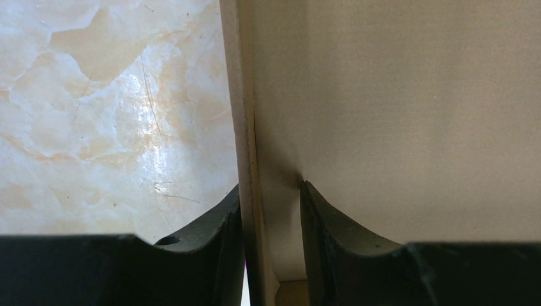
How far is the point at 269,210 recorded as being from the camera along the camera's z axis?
157mm

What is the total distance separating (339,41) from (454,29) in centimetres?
5.6

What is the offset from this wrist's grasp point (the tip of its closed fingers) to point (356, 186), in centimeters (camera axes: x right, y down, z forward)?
(4.5, -0.1, 0.5)

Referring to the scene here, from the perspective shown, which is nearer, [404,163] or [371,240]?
[371,240]

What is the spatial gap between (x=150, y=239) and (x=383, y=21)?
0.170 meters

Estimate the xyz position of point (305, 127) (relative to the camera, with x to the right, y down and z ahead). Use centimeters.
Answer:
(1.6, -1.3, 14.3)

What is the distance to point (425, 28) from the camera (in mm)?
131

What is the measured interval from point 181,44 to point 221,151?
56 millimetres

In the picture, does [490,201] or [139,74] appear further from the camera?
[490,201]

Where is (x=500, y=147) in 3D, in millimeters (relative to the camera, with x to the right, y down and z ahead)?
(125, -3, 151)

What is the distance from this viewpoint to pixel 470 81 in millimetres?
139

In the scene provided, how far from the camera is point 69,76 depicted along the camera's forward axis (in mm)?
131

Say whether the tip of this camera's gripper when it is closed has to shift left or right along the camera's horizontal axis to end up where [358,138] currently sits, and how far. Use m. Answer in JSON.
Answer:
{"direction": "right", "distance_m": 0.044}

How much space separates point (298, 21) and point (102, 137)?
0.114 m

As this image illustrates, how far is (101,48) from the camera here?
12.8 cm

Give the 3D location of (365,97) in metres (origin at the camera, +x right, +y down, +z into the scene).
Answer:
(0.046, -0.028, 0.140)

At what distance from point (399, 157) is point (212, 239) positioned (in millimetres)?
116

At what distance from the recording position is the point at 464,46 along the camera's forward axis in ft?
0.440

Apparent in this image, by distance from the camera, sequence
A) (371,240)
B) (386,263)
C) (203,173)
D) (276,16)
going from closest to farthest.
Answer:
(386,263), (371,240), (276,16), (203,173)

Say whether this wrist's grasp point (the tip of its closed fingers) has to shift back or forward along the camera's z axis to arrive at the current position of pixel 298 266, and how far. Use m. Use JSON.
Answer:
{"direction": "forward", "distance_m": 0.020}

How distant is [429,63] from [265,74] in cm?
8.1

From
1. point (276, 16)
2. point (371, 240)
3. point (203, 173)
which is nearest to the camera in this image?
point (371, 240)

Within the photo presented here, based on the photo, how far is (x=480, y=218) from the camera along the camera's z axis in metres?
0.164

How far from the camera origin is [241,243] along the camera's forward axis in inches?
4.17

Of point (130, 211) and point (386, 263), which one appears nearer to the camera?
point (386, 263)

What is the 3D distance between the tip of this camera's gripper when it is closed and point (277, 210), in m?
0.015

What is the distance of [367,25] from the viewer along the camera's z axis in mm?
129
